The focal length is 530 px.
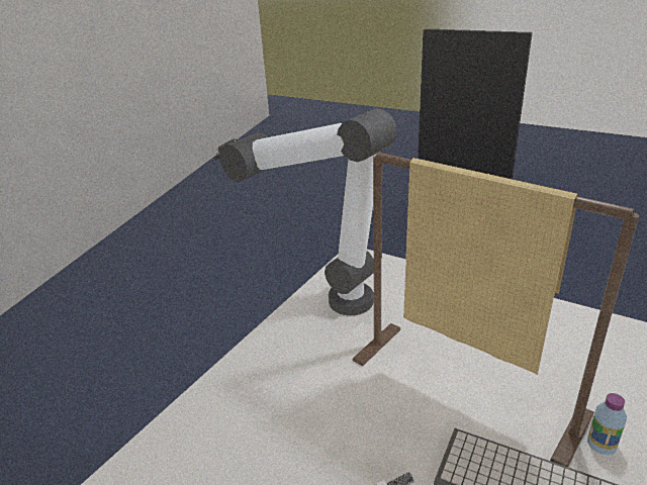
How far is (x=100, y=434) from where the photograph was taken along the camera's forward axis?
2.026 meters

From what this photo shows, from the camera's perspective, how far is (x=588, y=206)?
2.609 feet

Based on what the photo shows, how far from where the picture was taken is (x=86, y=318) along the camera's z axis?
2679 mm

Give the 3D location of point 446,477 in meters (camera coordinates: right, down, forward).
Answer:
(0.215, 0.411, 0.924)

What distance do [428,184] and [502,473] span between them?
528 millimetres

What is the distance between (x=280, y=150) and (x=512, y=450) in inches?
30.20

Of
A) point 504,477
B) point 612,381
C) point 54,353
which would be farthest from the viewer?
point 54,353

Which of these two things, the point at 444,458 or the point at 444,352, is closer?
the point at 444,458

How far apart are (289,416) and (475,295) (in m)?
0.448

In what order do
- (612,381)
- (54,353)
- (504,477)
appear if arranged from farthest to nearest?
(54,353) → (612,381) → (504,477)

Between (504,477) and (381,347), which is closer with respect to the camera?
(504,477)

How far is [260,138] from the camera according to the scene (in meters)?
1.242

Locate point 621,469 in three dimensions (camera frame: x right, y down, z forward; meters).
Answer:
(0.530, 0.404, 0.940)

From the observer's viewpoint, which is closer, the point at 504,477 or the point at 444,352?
the point at 504,477

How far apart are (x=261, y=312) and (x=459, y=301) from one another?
1746mm

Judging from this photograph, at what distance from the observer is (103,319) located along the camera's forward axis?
266.4cm

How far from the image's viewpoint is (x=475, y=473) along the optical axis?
0.928 metres

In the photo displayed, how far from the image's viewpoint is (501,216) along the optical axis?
892mm

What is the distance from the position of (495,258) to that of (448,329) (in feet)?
0.684

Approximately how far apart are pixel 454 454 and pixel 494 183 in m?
0.495

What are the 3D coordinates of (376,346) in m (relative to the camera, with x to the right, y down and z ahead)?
(0.125, 0.243, 1.239)

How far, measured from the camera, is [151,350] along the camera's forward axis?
2443 millimetres

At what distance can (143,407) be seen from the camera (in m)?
2.137
